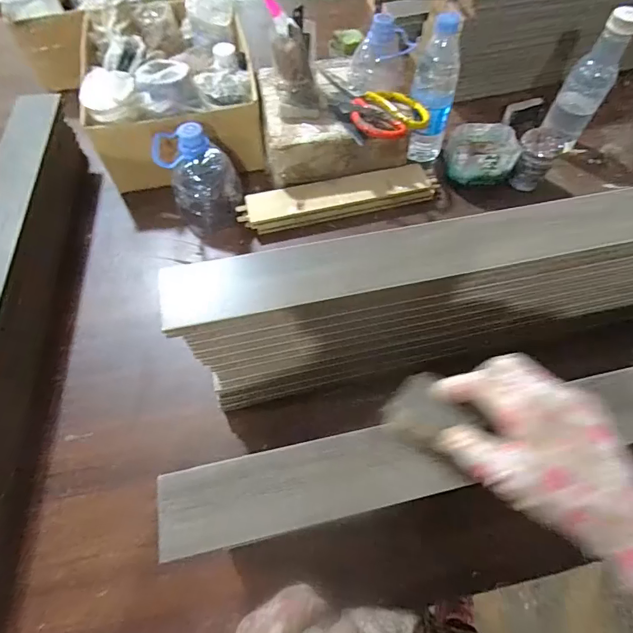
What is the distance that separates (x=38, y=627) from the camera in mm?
395

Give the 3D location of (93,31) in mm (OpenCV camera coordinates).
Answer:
(-367, -469, 669)

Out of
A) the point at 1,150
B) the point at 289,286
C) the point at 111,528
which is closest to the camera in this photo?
the point at 289,286

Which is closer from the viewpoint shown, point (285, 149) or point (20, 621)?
point (20, 621)

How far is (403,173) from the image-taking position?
0.64 m

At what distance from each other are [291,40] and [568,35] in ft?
1.75

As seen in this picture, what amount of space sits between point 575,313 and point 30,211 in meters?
0.68

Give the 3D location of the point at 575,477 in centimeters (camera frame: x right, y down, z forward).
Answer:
(15.1, 9.4, 23.4)

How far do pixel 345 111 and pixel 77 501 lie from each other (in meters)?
0.61

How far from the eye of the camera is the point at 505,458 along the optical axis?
0.27 meters

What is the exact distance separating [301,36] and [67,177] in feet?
1.32

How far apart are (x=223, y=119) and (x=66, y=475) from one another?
1.733ft

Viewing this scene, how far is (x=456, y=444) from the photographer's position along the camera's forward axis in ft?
0.95

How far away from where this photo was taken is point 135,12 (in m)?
0.67

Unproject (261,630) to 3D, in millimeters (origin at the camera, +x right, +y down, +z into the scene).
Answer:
(-39, 224, 294)

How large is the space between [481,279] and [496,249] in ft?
0.11

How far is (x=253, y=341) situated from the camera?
15.08 inches

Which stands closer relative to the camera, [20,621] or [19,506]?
[20,621]

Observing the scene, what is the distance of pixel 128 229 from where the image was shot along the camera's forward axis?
629 millimetres

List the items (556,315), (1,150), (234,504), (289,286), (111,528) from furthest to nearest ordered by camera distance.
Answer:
(1,150) > (556,315) > (111,528) > (289,286) > (234,504)

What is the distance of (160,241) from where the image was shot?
2.020 ft

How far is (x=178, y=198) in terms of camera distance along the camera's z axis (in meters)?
0.59
